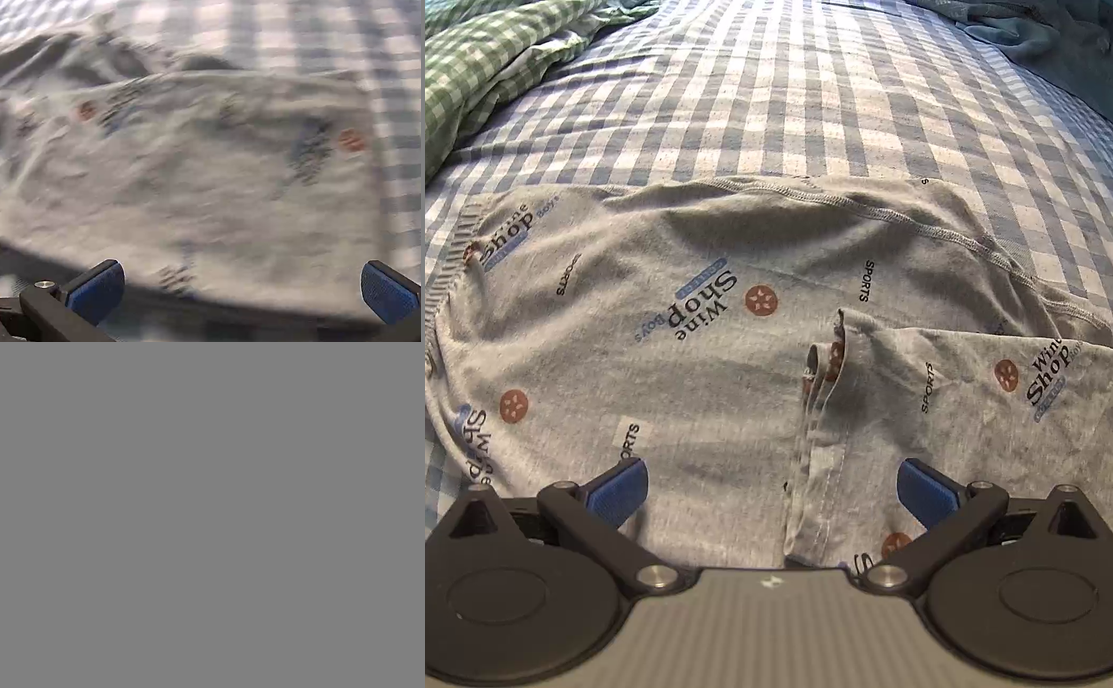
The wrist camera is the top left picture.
Need depth of the pants at 188,160 from the camera. [inches] Roughly 9.2 inches from the viewpoint.
Camera-wise, the surface at 248,316 or the surface at 147,49, which is closer? The surface at 248,316.
Please tell me the depth of the surface at 121,126 as seen from the camera. [inches] It's roughly 9.7 inches from the lens.
Is the camera more than 4 inches away from the surface at 222,217? True or false? True.
Give the 3D distance separating the surface at 248,316 and the surface at 147,49. [inches] It's about 8.4 inches.
How far is the surface at 24,189 from where the picture was taken, in inches? Around 9.5 inches.
